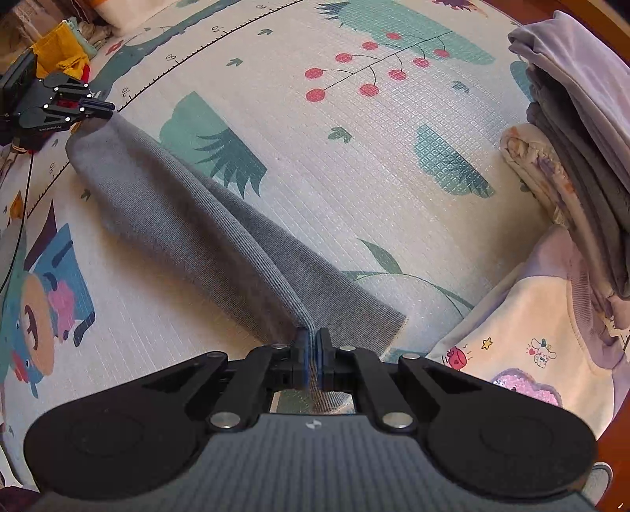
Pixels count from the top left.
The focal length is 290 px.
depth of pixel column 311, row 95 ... 31.9 centimetres
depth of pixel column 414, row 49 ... 32.6 centimetres
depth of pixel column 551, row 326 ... 19.0 centimetres
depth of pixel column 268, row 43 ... 36.2 centimetres
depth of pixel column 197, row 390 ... 6.8 centimetres
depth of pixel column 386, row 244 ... 26.4 centimetres
